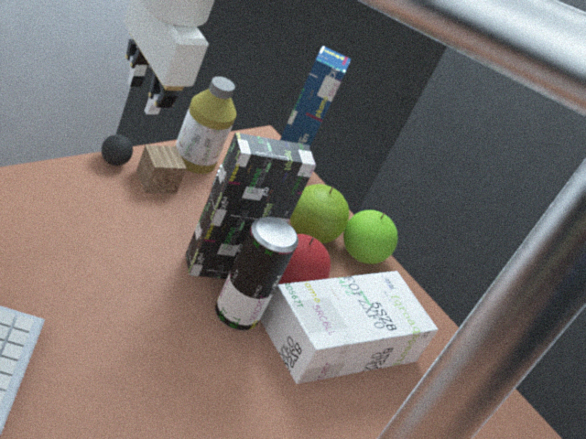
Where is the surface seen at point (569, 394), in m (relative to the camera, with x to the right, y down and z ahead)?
(0.450, 0.286, 1.520)

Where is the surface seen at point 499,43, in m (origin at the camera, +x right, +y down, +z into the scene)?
(0.130, -0.111, 0.588)

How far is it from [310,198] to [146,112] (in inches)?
10.65

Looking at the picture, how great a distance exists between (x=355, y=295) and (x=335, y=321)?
57 mm

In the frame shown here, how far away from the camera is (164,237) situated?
112.0cm

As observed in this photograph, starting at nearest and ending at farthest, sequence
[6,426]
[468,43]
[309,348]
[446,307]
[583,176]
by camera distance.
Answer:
[583,176]
[468,43]
[6,426]
[309,348]
[446,307]

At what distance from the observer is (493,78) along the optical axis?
4.974 ft

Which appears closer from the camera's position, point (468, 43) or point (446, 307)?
point (468, 43)

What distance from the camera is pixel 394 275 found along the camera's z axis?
112.9cm

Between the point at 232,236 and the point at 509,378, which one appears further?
the point at 232,236

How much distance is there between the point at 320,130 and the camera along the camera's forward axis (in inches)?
112.41

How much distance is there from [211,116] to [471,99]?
550 mm

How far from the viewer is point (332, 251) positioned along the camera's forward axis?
1.220m

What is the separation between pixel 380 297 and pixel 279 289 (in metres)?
0.128

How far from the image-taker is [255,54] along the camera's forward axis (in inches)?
120.38

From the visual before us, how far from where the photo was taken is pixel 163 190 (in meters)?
1.178

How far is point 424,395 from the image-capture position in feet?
2.218
